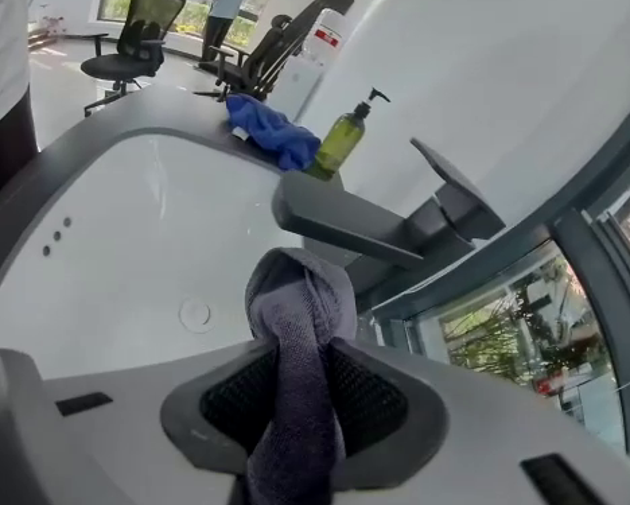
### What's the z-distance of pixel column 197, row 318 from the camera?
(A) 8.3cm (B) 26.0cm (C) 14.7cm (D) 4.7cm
B

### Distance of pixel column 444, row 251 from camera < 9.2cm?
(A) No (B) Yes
A

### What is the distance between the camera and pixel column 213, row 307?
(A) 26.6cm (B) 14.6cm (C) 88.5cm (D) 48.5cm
A

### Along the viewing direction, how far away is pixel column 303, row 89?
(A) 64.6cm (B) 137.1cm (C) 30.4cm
B

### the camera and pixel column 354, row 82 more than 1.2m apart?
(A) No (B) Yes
A

